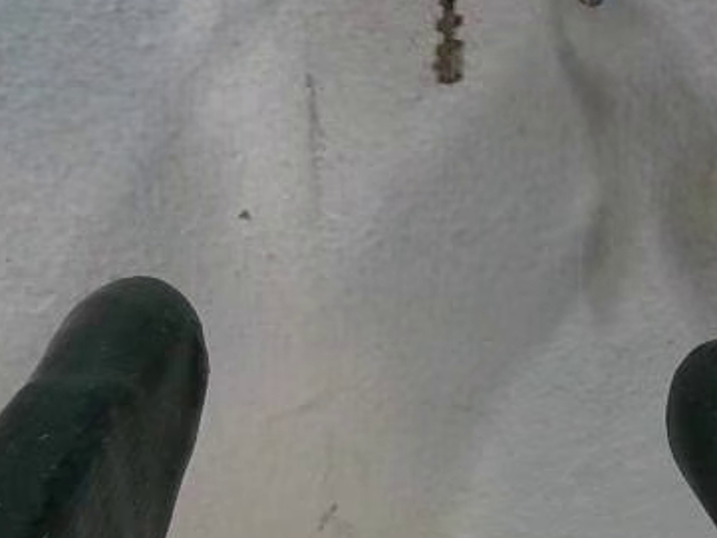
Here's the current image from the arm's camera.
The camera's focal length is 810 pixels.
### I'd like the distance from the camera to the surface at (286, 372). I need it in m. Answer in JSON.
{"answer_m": 0.186}

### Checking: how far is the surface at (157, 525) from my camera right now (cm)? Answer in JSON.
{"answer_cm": 8.4}

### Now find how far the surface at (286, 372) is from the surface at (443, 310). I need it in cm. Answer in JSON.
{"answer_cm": 3.9}

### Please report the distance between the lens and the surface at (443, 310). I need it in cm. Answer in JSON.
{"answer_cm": 18.8}

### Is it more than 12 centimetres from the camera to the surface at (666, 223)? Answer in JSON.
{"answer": true}

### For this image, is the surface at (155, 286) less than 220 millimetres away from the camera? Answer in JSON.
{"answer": true}

